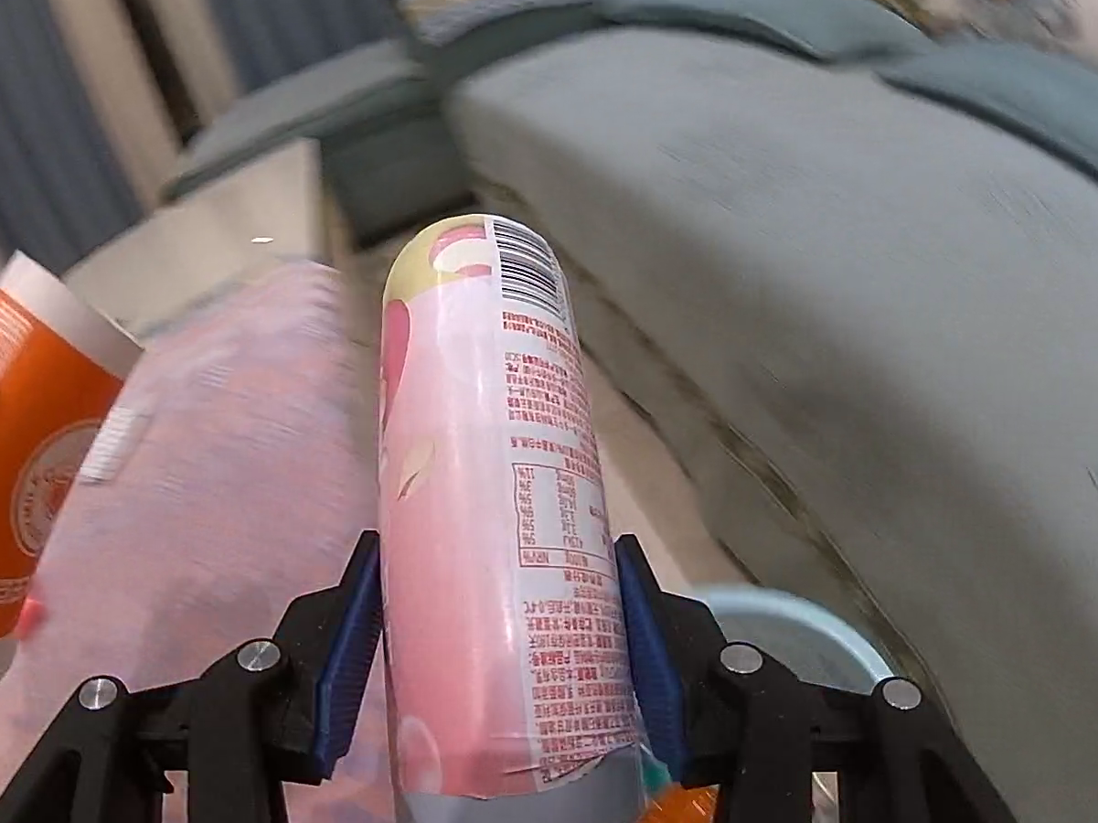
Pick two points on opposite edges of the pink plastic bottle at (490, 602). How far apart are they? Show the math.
Physical size ≈ 4.3 cm
Endpoints: (387, 611), (618, 593)
Size in the image = √((618 - 387)² + (611 - 593)²) = 232 px
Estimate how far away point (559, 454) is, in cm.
11.3
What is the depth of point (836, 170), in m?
0.387
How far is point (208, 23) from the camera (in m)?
1.599
